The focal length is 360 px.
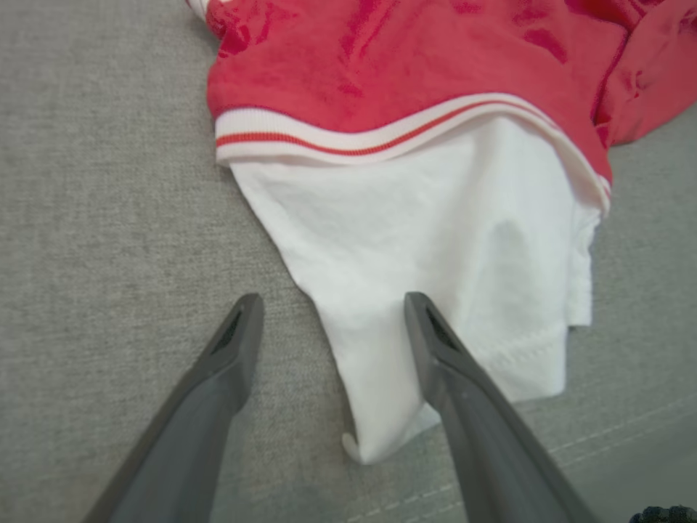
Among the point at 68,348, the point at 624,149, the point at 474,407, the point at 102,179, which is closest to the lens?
the point at 474,407

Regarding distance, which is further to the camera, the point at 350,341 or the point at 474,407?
the point at 350,341

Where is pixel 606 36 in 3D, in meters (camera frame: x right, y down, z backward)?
(0.140, -0.122, -0.193)

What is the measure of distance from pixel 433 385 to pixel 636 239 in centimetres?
14.9

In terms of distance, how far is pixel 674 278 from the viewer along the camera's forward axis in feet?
0.534

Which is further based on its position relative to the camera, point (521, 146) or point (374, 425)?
point (521, 146)

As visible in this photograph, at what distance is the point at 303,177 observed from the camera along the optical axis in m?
0.119

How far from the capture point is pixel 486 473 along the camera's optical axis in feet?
0.190

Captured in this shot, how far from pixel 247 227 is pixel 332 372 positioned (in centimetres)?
5.5

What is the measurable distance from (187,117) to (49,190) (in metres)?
0.052

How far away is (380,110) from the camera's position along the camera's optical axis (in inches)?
5.25

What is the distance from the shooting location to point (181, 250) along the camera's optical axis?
109mm

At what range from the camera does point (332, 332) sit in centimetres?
10.6

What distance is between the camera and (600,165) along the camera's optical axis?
0.145 m

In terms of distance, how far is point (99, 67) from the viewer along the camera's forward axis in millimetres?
131

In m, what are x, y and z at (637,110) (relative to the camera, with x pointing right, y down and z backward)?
(0.149, -0.078, -0.183)

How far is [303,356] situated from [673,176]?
8.85 inches

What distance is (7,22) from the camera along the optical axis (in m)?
0.131

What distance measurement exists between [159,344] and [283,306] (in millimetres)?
36

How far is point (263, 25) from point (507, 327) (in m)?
0.144

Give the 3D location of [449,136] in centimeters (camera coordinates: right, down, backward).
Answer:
(3.6, -4.4, -12.8)

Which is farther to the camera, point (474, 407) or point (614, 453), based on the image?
point (614, 453)

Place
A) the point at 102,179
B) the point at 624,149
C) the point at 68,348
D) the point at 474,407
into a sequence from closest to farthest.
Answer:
1. the point at 474,407
2. the point at 68,348
3. the point at 102,179
4. the point at 624,149
